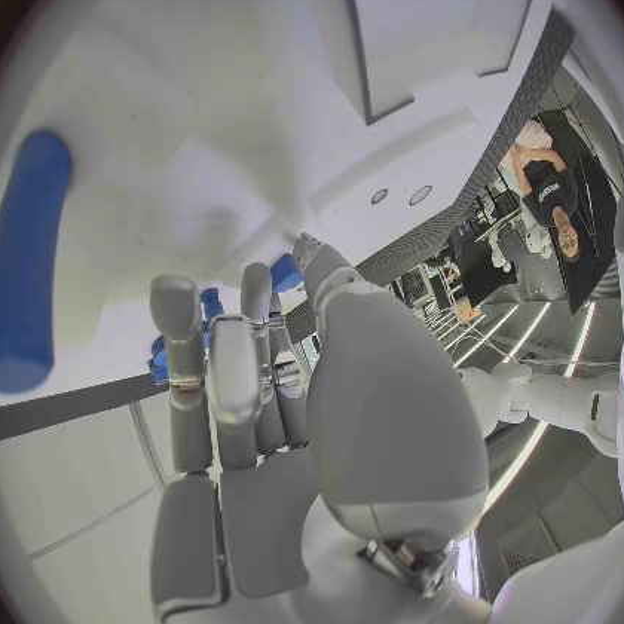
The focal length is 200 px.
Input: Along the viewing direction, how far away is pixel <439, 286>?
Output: 345.5 cm
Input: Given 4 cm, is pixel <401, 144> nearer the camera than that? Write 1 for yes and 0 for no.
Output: 0
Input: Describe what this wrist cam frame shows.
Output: A grey robotic hand reaches toward a white surface with blue objects on it, with a person and a cluttered workspace seen upside down in the background.
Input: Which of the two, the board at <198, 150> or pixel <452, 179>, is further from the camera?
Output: Pixel <452, 179>
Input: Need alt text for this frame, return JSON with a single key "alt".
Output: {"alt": "Fisheye view of a grey robot hand near a white surface and blue parts, with a person in the background"}
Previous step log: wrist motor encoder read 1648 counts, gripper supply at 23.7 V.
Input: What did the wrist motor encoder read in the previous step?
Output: The wrist motor encoder read 1648 counts.
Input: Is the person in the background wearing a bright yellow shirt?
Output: No, it's a dark shirt.
